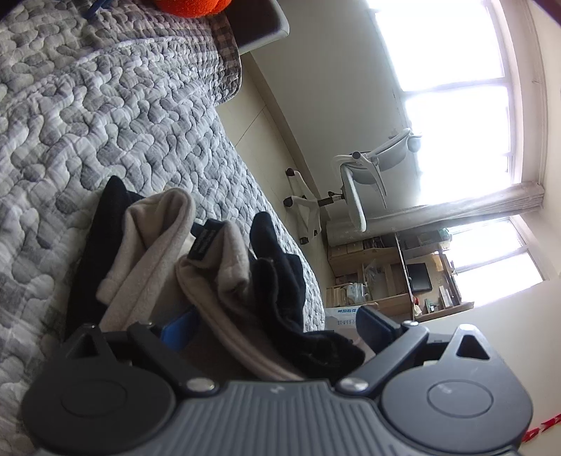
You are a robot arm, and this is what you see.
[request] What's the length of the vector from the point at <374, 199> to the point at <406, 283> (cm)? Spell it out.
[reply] Eighty-four centimetres
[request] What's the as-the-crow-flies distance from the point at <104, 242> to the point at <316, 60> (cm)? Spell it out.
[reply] Two hundred ten centimetres
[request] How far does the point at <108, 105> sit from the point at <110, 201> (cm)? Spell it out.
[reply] Ten centimetres
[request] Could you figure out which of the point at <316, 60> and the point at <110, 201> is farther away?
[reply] The point at <316, 60>
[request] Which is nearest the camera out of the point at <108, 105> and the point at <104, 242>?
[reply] The point at <104, 242>
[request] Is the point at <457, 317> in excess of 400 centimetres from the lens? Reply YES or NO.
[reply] NO
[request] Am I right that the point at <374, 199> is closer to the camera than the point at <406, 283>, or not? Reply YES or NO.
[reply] NO
